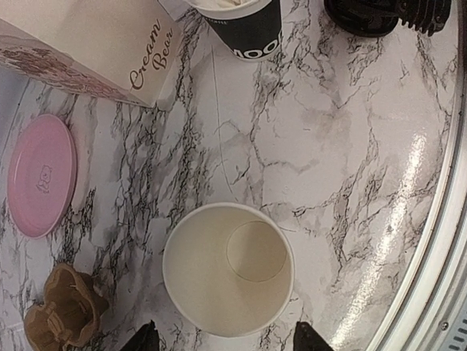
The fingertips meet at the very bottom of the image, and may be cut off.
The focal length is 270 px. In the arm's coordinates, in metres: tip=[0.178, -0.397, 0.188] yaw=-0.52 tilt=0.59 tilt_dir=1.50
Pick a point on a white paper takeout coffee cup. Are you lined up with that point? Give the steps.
White paper takeout coffee cup: at (227, 268)
Spot straight below the gripper: (275, 265)
Offset right in the image ≈ -0.049 m
Offset up in the image ≈ -0.003 m
Image right, in the arm's axes = (cos(yaw), sin(yaw)) = (cos(-0.52), sin(-0.52)) = (0.868, -0.497)
Image up, in the arm's axes = (-sin(yaw), cos(yaw)) = (0.497, 0.868)
Move = offset right * image right + offset up * image up = -0.049 * (0.868, -0.497) + (-0.003) * (0.497, 0.868) = (-0.044, 0.022) m
New position = tip + move = (0.178, -0.397) + (-0.044, 0.022) = (0.134, -0.375) m
Length of the move = sqrt((-0.044)^2 + 0.022^2) = 0.049 m
Lined up (within 0.02 m)? 0.049 >= 0.02, so no
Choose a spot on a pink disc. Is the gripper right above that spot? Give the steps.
Pink disc: at (41, 176)
Spot straight below the gripper: (275, 265)
Offset right in the image ≈ -0.367 m
Offset up in the image ≈ 0.121 m
Image right, in the arm's axes = (cos(yaw), sin(yaw)) = (cos(-0.52), sin(-0.52)) = (0.868, -0.497)
Image up, in the arm's axes = (-sin(yaw), cos(yaw)) = (0.497, 0.868)
Move = offset right * image right + offset up * image up = -0.367 * (0.868, -0.497) + 0.121 * (0.497, 0.868) = (-0.258, 0.287) m
New position = tip + move = (0.178, -0.397) + (-0.258, 0.287) = (-0.080, -0.110) m
Length of the move = sqrt((-0.258)^2 + 0.287^2) = 0.386 m
Lined up (within 0.02 m)? 0.386 >= 0.02, so no
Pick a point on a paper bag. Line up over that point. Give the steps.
Paper bag: at (82, 40)
Spot straight below the gripper: (275, 265)
Offset right in the image ≈ -0.135 m
Offset up in the image ≈ 0.200 m
Image right, in the arm's axes = (cos(yaw), sin(yaw)) = (cos(-0.52), sin(-0.52)) = (0.868, -0.497)
Image up, in the arm's axes = (-sin(yaw), cos(yaw)) = (0.497, 0.868)
Move = offset right * image right + offset up * image up = -0.135 * (0.868, -0.497) + 0.200 * (0.497, 0.868) = (-0.018, 0.241) m
New position = tip + move = (0.178, -0.397) + (-0.018, 0.241) = (0.160, -0.156) m
Length of the move = sqrt((-0.018)^2 + 0.241^2) = 0.242 m
Lined up already (within 0.02 m)? 0.242 >= 0.02, so no
